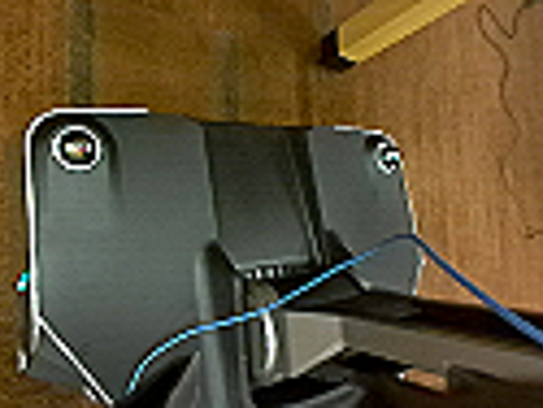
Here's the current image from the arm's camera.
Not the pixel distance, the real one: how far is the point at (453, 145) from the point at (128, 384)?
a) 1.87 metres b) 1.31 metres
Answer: b
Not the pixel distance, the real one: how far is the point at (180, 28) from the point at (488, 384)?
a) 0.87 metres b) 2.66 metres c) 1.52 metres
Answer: a
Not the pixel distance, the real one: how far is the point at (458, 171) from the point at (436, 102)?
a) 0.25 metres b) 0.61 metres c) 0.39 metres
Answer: a
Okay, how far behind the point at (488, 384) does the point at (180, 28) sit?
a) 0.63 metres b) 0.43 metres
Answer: a
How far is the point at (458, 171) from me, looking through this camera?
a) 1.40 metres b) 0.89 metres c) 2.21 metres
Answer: a
